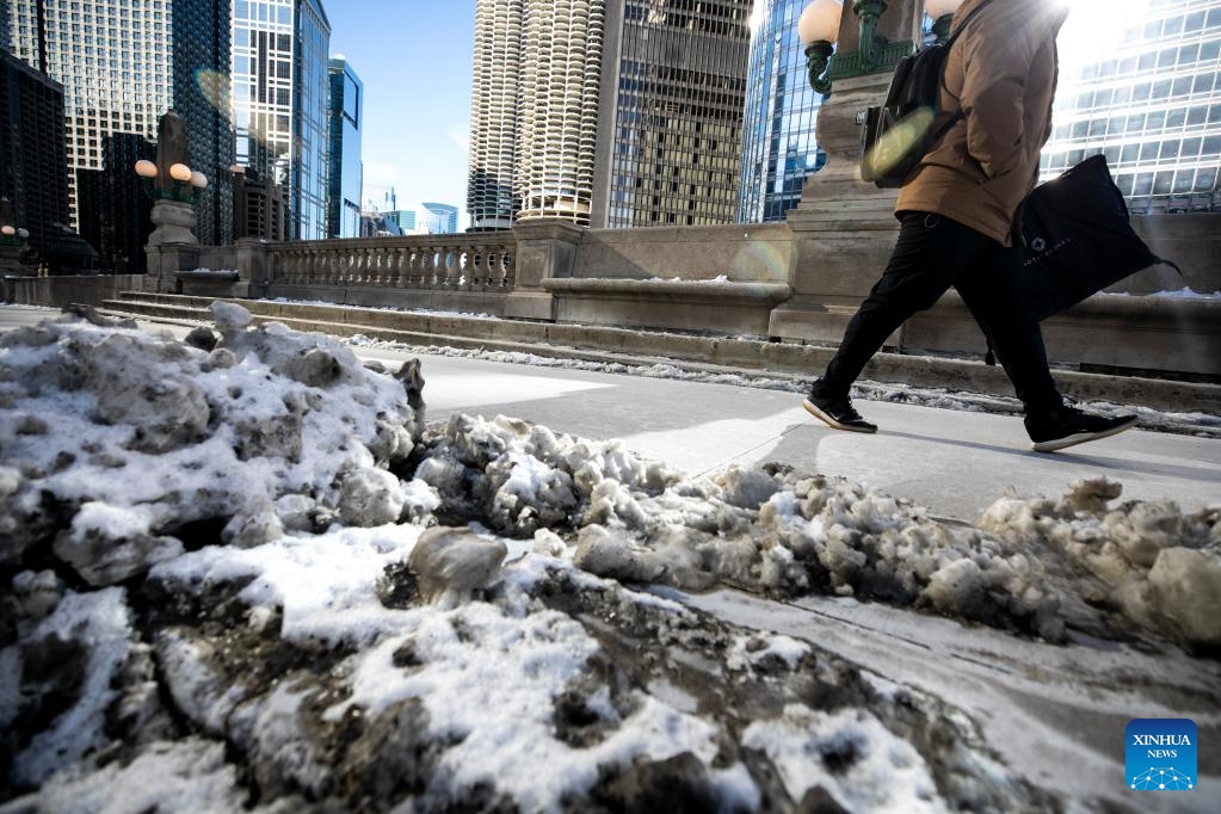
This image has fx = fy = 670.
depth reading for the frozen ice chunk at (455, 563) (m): 0.87
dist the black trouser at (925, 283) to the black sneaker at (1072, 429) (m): 0.53
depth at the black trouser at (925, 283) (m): 1.74
